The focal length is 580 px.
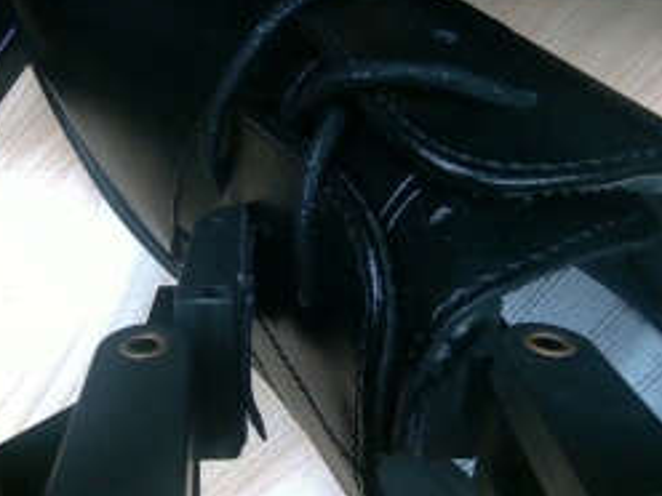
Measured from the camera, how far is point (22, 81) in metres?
0.20

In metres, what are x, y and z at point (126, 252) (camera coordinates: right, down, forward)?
(-0.071, 0.001, 0.194)

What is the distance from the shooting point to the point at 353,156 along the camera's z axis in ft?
0.29

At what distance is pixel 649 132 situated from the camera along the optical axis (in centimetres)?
7.9

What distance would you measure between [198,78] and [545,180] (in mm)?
82

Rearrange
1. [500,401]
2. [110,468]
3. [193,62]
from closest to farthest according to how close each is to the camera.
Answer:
[110,468]
[500,401]
[193,62]

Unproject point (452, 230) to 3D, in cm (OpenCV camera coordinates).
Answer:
(1.5, -0.2, 7.7)

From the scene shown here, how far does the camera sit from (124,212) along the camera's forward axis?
179mm

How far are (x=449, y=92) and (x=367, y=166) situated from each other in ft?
0.05

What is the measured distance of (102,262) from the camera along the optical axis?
0.640ft

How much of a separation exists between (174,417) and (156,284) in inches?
5.41

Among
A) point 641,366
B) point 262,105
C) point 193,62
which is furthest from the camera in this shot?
point 641,366

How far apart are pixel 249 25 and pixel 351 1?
1.9 centimetres

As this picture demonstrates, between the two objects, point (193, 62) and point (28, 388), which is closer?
point (193, 62)

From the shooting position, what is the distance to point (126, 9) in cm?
14.0

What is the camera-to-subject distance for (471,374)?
0.08 metres

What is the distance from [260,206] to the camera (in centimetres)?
9.9

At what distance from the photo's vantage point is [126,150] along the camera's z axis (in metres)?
0.15

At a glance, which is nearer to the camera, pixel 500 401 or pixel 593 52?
pixel 500 401

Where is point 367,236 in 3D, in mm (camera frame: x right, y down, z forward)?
(5, -2, 81)

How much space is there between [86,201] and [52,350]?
0.06 m

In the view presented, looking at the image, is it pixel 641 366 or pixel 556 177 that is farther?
pixel 641 366

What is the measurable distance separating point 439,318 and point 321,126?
0.113 ft
